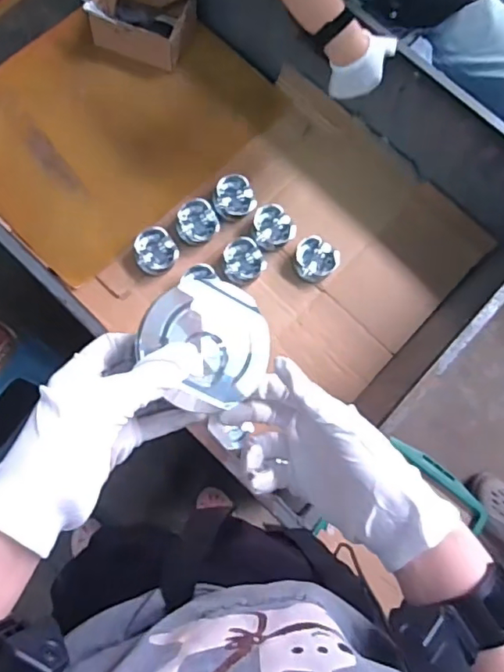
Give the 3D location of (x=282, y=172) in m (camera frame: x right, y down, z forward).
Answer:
(0.064, -0.349, 1.131)

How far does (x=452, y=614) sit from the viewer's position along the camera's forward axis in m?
0.342

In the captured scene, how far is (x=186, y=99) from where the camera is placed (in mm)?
1158

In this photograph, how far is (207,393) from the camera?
1.109 ft

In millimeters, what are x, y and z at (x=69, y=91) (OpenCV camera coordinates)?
(-394, -532, 1127)

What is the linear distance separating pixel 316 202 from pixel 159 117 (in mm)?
389

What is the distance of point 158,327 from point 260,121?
95.1 centimetres

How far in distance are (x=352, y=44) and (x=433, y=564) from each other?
749mm

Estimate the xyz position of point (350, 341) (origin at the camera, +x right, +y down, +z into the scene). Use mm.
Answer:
(199, 9, 1107)

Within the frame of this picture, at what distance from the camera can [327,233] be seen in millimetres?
1134

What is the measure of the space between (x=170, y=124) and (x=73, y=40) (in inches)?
11.08

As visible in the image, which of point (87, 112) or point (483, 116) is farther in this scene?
point (87, 112)

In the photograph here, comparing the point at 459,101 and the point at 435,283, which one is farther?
the point at 435,283

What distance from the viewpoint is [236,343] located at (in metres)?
0.346

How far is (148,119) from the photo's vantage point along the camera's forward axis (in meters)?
1.144

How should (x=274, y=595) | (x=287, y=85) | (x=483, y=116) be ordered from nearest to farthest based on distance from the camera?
1. (x=274, y=595)
2. (x=483, y=116)
3. (x=287, y=85)

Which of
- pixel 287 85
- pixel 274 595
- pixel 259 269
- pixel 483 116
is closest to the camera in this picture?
pixel 274 595

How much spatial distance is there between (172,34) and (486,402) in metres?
1.190

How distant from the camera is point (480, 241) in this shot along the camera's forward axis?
1093mm

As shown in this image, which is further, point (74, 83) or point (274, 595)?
point (74, 83)

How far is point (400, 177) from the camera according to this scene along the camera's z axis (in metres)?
1.120

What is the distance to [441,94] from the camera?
0.925 metres

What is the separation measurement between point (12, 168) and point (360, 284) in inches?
30.19
